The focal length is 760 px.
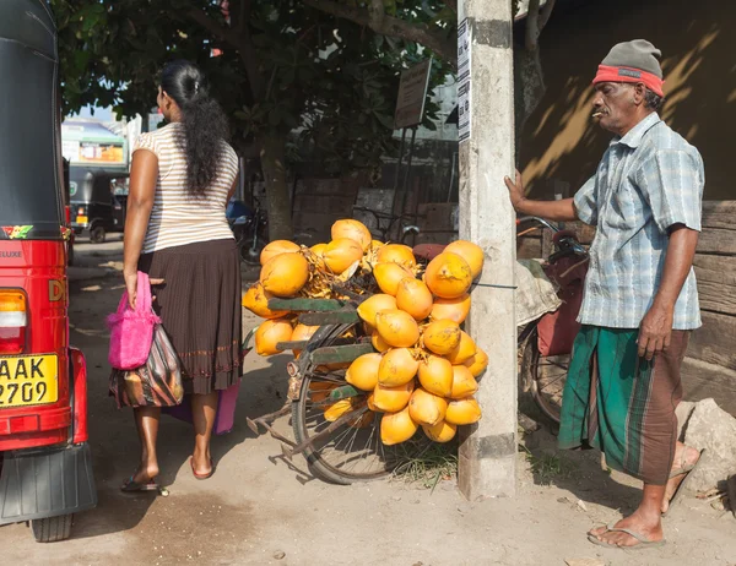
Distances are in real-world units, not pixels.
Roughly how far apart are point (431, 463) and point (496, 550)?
791mm

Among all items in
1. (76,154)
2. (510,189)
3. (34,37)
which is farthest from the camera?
(76,154)

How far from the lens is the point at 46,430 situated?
278 centimetres

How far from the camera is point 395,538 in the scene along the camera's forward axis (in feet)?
10.5

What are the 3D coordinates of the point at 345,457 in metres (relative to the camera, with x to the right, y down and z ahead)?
(-0.12, 0.92, 4.01)

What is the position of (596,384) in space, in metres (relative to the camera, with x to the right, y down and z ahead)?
(0.97, 0.43, 3.22)

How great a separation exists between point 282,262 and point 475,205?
0.91 metres

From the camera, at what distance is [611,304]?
3068 mm

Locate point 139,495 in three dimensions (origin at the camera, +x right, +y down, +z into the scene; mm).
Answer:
(-1079, 1004, 3584)

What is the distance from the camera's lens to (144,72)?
923cm

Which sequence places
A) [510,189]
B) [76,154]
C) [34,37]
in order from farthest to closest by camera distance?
[76,154] > [510,189] > [34,37]

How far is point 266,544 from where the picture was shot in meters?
3.14

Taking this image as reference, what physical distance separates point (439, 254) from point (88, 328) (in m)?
5.49

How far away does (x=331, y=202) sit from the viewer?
1224 cm

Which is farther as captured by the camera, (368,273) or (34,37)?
(368,273)

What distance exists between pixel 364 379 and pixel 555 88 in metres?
6.17

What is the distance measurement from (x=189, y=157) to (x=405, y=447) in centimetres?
181

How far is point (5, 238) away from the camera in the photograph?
2703 mm

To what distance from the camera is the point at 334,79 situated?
32.9 feet

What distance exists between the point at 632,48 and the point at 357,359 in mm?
1717

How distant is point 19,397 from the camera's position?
2.70m

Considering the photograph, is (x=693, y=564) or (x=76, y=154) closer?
(x=693, y=564)

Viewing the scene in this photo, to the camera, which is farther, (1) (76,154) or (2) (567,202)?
(1) (76,154)
